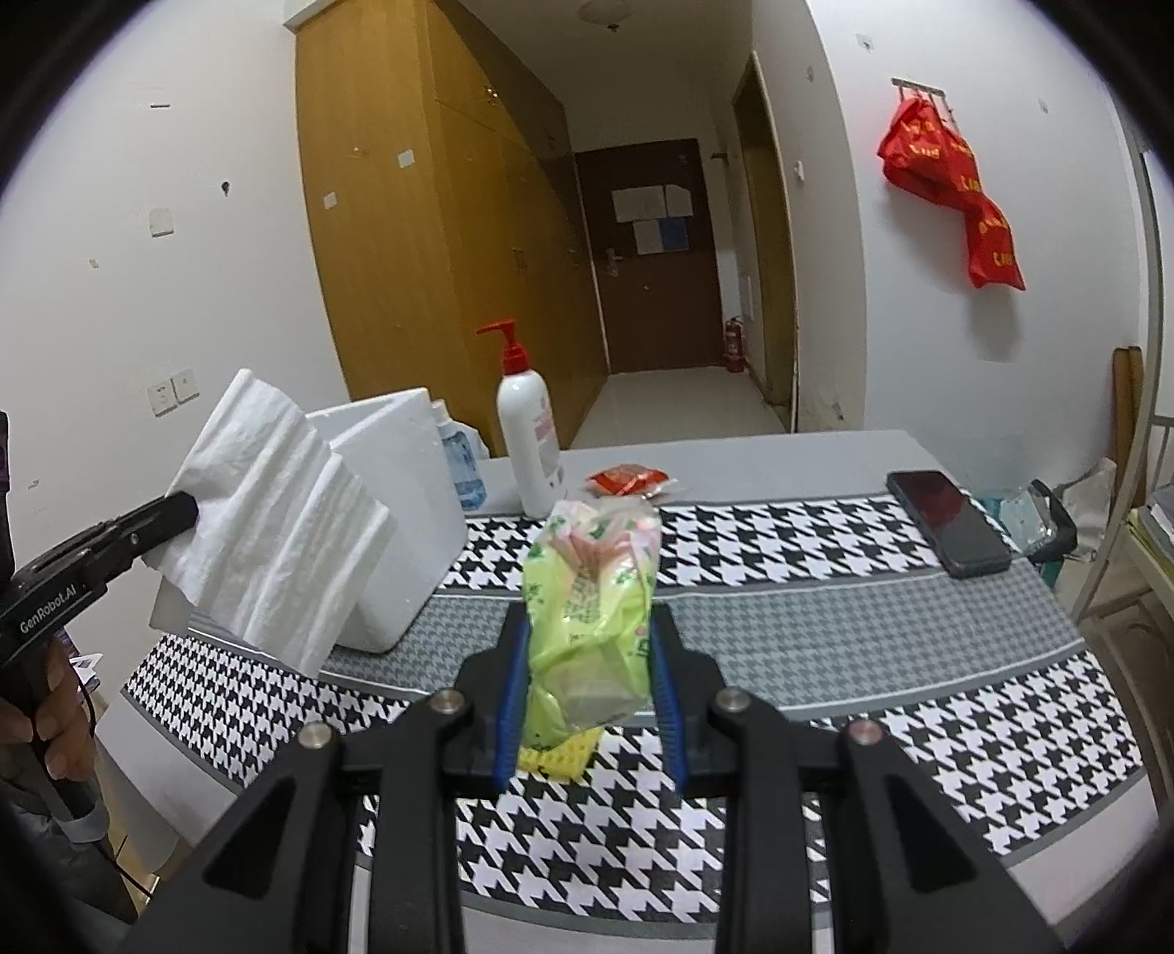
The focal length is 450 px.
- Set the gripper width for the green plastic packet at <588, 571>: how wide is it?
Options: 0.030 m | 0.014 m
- 0.030 m
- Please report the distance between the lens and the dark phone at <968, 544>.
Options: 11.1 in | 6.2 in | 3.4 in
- 11.1 in
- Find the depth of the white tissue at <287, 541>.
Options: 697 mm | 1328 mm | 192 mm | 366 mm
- 192 mm
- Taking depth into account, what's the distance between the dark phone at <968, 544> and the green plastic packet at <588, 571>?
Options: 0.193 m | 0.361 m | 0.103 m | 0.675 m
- 0.361 m
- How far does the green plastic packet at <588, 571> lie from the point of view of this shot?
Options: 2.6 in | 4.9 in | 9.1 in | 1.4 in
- 4.9 in
